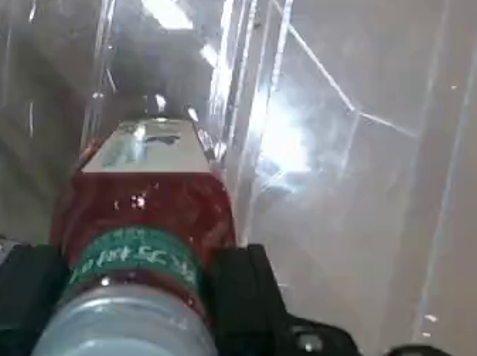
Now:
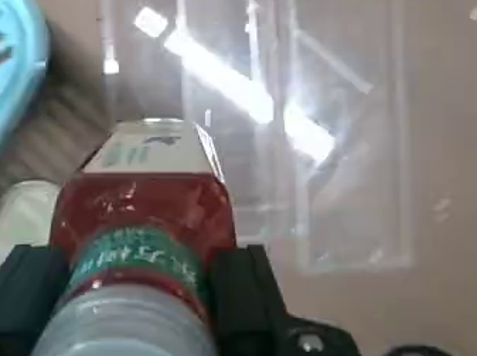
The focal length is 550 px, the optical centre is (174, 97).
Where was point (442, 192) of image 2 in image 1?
[437, 298]
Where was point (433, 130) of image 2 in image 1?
[448, 212]
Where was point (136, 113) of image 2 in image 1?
[33, 99]
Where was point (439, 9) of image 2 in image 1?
out of view
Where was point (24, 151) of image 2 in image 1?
out of view
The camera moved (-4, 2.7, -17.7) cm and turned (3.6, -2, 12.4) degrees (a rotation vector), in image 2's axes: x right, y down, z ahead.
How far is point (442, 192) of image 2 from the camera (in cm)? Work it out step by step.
Same point in image 1: (437, 298)
Lens distortion: small
Without the rotation = (437, 298) rotated by (-3.6, 2, -12.4) degrees = (510, 276)
Shift in y = 276 − 192 = 84 px
Pixels from centre = 276 − 97 = 179 px
Depth = (focal length × move down − pixels from centre × move ahead) ÷ shift = (550 × 2.7 − 179 × (-17.7)) ÷ 84 = (1485 − (-3168.3)) ÷ 84 = 4653.3 ÷ 84 = 55.4 cm
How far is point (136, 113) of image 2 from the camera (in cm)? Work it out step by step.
Same point in image 1: (33, 99)
Lens distortion: small
Without the rotation = (33, 99) rotated by (-3.6, 2, -12.4) degrees = (60, 161)
Shift in x = 60 − 136 = -76 px
Pixels from centre = 60 − 174 = -114 px
Depth = (focal length × move right − pixels from centre × move ahead) ÷ shift = (550 × (-4) − (-114) × (-17.7)) ÷ (-76) = (-2200 − 2017.8) ÷ (-76) = -4217.8 ÷ (-76) = 55.5 cm
